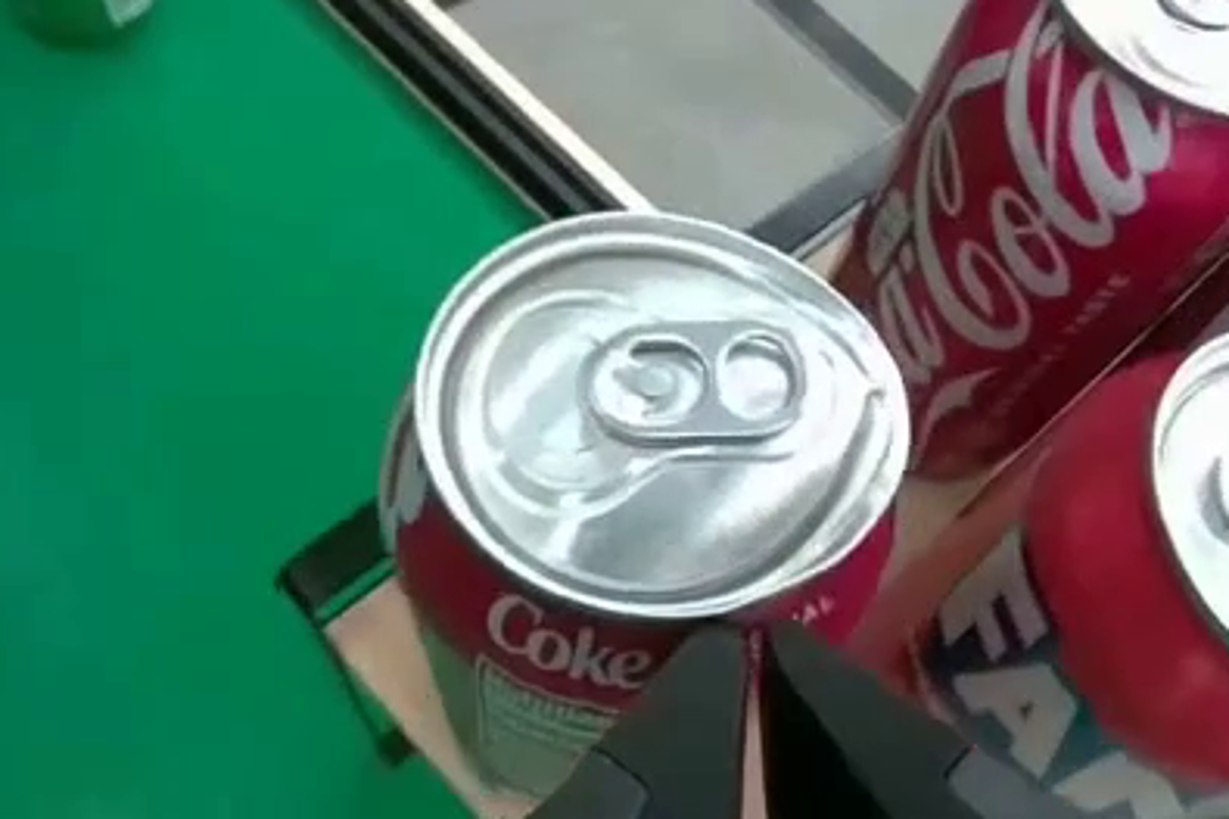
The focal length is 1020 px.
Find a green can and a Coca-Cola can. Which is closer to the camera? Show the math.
Green can: pixel (66, 7), depth ≈ 42.7 cm
Coca-Cola can: pixel (648, 462), depth ≈ 11.3 cm
Compare the depths: 11.3 < 42.7
Answer: Coca-Cola can
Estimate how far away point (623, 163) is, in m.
1.531
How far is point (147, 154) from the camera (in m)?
0.433
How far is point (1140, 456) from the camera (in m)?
0.127
